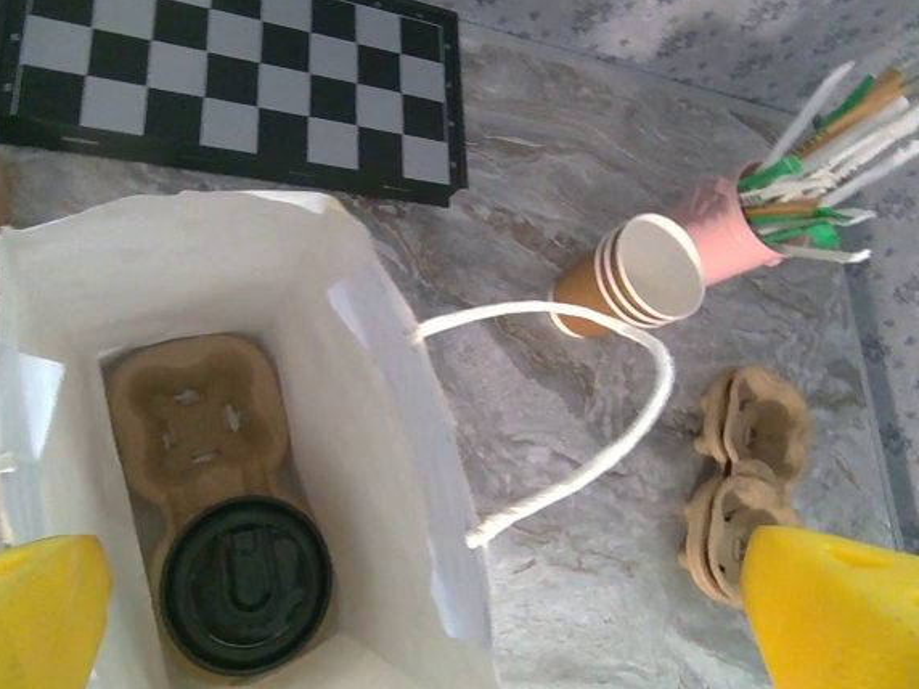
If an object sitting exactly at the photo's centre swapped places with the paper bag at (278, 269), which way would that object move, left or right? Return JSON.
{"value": "left"}

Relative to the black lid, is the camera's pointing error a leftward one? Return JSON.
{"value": "no"}

